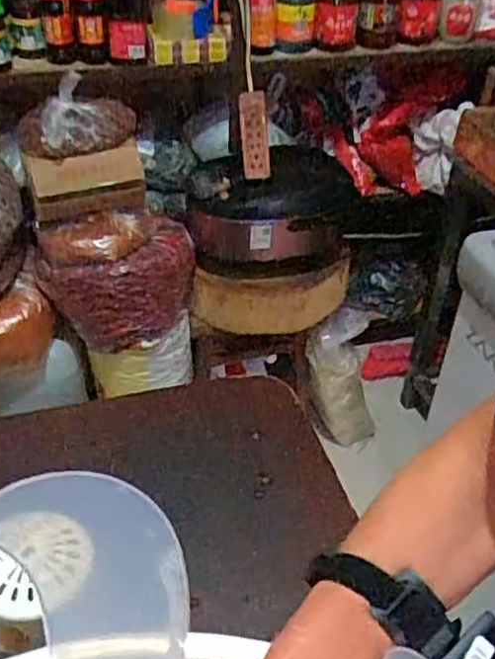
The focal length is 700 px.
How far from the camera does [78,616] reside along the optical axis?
57.1 cm

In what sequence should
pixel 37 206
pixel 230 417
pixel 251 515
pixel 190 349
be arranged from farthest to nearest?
pixel 190 349 → pixel 37 206 → pixel 230 417 → pixel 251 515

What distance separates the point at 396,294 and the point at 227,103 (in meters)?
0.684

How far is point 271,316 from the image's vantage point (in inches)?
58.45

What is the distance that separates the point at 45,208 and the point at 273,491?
0.774 m

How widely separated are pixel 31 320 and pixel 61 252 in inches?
5.79

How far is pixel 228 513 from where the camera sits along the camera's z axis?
0.778 meters

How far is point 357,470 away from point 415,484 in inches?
50.58

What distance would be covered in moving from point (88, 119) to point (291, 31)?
1.402 feet

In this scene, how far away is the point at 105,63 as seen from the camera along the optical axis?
1.389 m

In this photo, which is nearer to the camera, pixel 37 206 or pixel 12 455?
pixel 12 455

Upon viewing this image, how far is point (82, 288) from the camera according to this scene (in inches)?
51.64

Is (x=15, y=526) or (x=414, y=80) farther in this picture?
(x=414, y=80)

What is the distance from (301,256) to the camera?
1447mm

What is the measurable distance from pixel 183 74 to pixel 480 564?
1.242m

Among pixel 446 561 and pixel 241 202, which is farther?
pixel 241 202

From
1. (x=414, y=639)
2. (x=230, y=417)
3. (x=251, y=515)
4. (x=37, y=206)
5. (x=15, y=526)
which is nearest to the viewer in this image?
(x=414, y=639)

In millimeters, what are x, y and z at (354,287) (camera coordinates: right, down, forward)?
(277, -109, 1826)

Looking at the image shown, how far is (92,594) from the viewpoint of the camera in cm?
58.0

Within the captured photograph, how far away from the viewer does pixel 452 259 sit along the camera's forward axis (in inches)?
64.22

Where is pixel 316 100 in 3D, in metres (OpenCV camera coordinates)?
(0.152, -0.504, 1.566)

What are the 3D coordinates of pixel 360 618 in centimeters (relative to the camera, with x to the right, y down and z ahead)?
(6.5, 16.7, 39.8)

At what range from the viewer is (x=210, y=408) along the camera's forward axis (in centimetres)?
88.3
